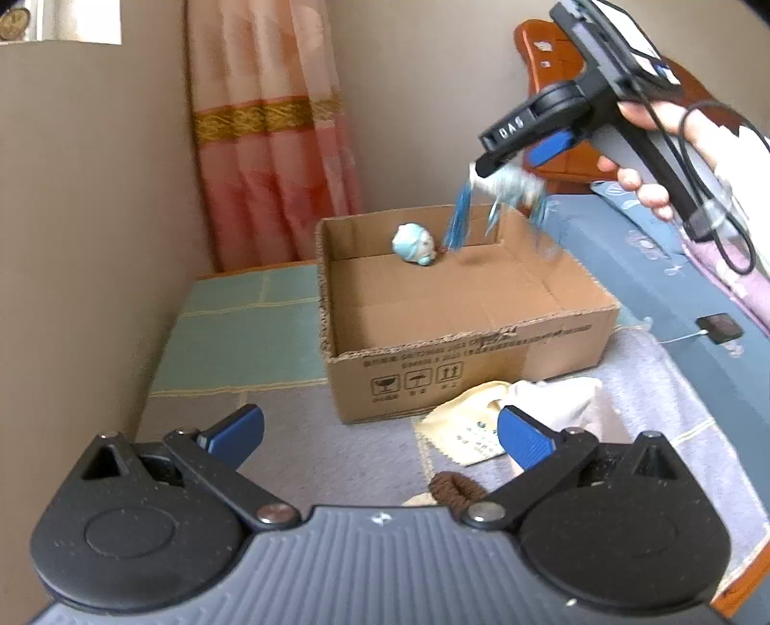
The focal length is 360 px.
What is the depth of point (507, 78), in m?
0.922
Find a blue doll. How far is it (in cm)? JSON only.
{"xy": [413, 242], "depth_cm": 41.2}
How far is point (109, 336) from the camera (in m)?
0.273
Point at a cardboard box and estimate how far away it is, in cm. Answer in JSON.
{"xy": [511, 309], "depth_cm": 35.6}
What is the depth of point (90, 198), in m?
0.247
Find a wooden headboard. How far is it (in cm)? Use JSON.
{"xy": [552, 59], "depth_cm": 79.7}
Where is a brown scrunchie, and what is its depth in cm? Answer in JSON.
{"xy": [455, 491], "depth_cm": 20.2}
